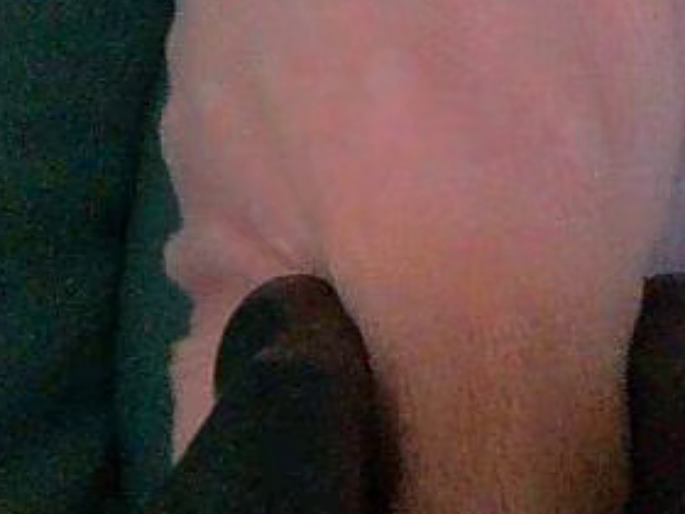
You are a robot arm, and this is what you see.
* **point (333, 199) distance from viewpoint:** 0.09 m
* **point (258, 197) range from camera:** 0.10 m
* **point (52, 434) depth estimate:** 0.18 m
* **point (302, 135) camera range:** 0.09 m
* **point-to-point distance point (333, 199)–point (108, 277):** 0.14 m
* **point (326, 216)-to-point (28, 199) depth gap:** 0.12 m
